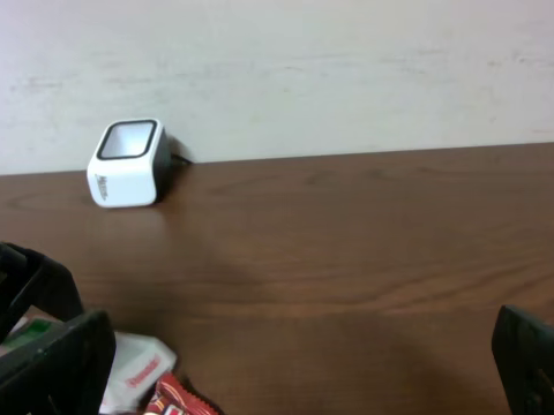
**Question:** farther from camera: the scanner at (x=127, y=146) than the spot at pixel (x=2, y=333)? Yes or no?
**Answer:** Yes

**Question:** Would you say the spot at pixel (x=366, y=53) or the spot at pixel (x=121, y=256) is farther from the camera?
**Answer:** The spot at pixel (x=366, y=53)

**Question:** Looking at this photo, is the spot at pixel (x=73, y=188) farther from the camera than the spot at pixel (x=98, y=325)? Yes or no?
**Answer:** Yes

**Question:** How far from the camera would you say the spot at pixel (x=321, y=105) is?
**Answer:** About 554mm

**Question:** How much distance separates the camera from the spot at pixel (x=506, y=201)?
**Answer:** About 428mm

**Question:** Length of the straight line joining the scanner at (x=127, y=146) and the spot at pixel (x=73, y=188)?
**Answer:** About 137mm

